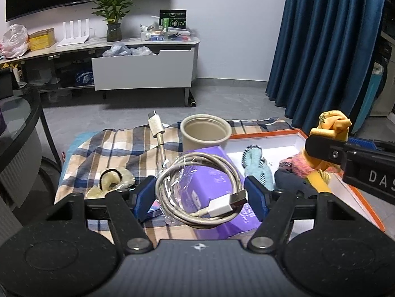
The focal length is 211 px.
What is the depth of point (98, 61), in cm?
106.9
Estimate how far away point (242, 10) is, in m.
1.488
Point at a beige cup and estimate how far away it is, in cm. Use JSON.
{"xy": [205, 134], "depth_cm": 40.9}
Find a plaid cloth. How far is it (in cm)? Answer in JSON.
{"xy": [111, 148], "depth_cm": 45.0}
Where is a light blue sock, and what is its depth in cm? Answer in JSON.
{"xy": [255, 163], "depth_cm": 40.8}
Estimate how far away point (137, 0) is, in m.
1.287
